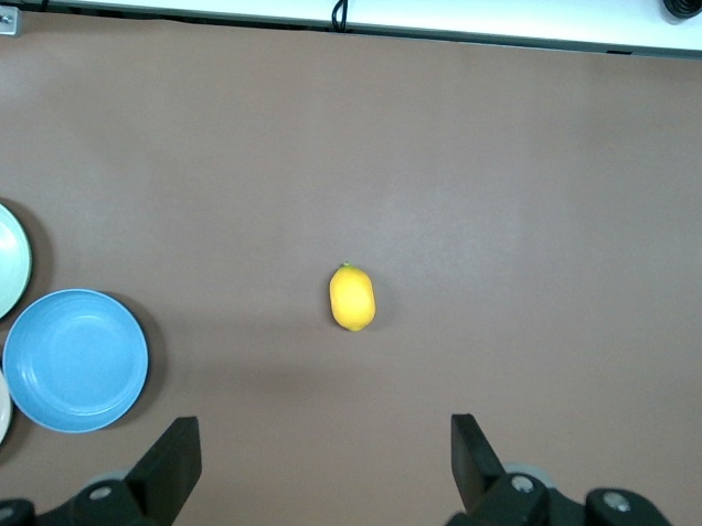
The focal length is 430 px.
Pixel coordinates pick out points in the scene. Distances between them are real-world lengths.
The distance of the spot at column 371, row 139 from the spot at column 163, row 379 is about 45.2 centimeters.
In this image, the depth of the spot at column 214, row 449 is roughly 60.5 centimeters.
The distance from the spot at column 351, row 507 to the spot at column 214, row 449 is 21.2 centimeters.
